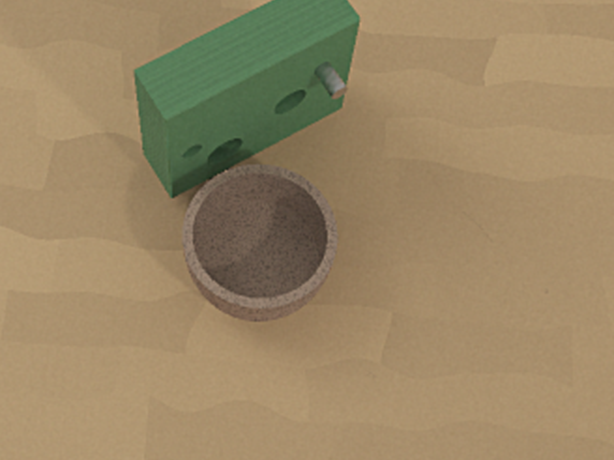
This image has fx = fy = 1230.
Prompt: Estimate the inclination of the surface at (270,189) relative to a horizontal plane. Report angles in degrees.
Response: 84 degrees

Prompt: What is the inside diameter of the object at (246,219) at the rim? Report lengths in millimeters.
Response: 47 millimeters

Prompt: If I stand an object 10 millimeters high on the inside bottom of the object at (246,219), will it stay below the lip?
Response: Yes

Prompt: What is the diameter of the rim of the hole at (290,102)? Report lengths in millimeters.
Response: 14 millimeters

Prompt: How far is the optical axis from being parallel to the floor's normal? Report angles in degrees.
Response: 22 degrees

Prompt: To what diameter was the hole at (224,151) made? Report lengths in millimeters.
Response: 15 millimeters

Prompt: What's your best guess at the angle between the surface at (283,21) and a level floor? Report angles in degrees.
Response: 0 degrees

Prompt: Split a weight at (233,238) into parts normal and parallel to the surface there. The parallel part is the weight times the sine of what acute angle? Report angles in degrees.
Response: 0 degrees

